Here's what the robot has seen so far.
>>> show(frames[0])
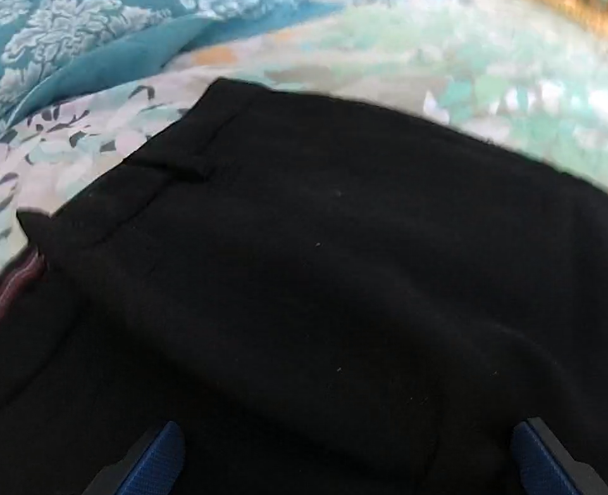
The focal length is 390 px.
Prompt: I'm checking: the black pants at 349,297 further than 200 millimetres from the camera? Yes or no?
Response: no

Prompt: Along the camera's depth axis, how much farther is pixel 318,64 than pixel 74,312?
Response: 173 millimetres

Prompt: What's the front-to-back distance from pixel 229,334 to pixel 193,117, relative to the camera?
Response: 116 millimetres

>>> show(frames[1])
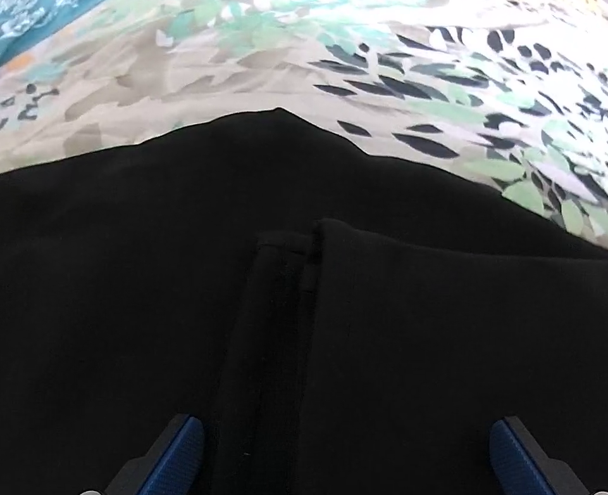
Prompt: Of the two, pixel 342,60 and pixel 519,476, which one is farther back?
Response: pixel 342,60

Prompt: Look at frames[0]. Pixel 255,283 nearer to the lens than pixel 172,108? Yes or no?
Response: yes

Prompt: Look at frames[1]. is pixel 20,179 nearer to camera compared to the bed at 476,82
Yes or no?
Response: yes

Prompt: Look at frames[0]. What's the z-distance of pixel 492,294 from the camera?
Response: 130 millimetres

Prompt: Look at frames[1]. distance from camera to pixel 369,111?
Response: 252 millimetres

